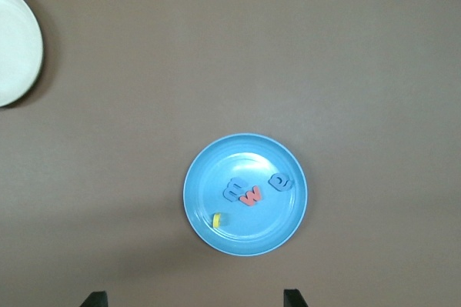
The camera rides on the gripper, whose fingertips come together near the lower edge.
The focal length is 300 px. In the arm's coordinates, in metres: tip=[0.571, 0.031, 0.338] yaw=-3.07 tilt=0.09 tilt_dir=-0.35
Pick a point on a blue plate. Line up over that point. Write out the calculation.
Blue plate: at (246, 185)
Going straight down, the gripper lands at: (224, 205)
Error right in the picture ≈ 0.037 m
Error up in the picture ≈ 0.034 m
Picture right, in the arm's axes = (cos(yaw), sin(yaw)) = (cos(-3.07), sin(-3.07)) = (-0.997, -0.072)
Picture up, in the arm's axes = (-sin(yaw), cos(yaw)) = (0.072, -0.997)
Move = error right · picture right + error up · picture up = 0.037 · (-0.997, -0.072) + 0.034 · (0.072, -0.997) = (-0.034, -0.037) m
Goal = tip + move = (0.571, 0.031) + (-0.034, -0.037) = (0.537, -0.006) m
Length of the move = √((-0.034)² + (-0.037)²) = 0.050 m
Lined up before the move (within 0.02 m)? 0.050 ≥ 0.02, so no
